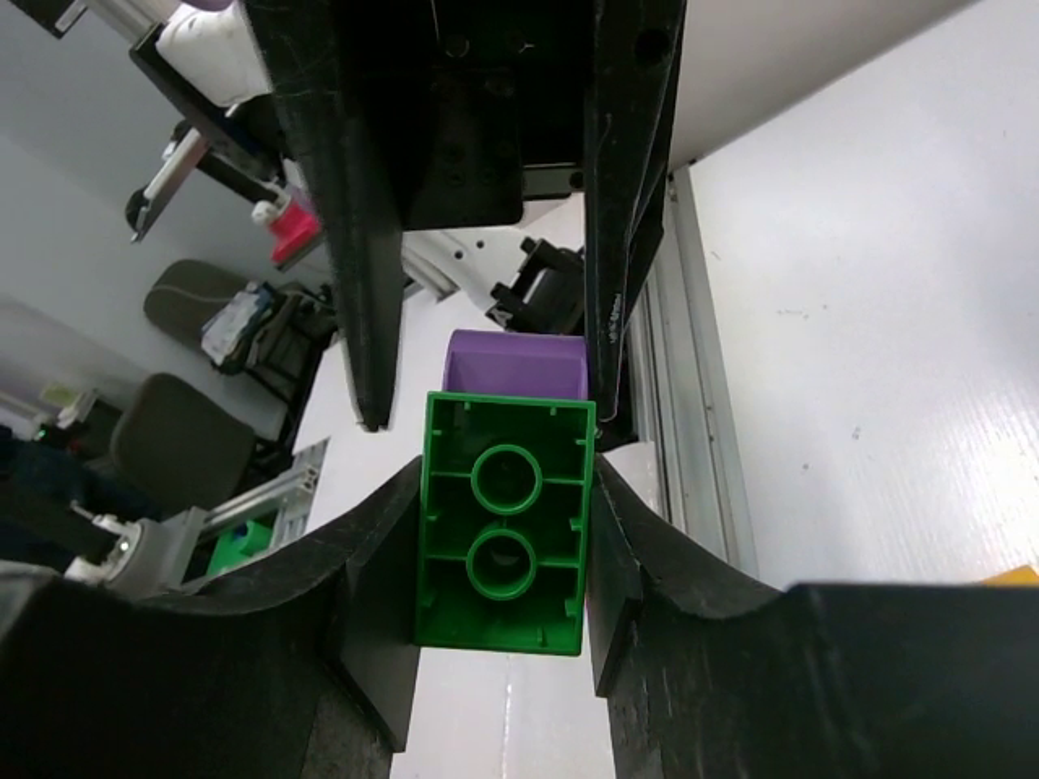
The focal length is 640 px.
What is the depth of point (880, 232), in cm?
50.7
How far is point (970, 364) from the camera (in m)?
0.41
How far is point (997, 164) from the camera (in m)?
0.47
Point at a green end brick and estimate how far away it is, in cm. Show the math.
Location: (507, 466)
Endpoints: (496, 650), (512, 398)
Size in pixels = sqrt((512 - 496)^2 + (650 - 398)^2) = 253 px
Physical size ≈ 4.9 cm
Distance from the camera = focal length * physical size / size in pixels = 640 * 4.9 / 253 = 12.4 cm
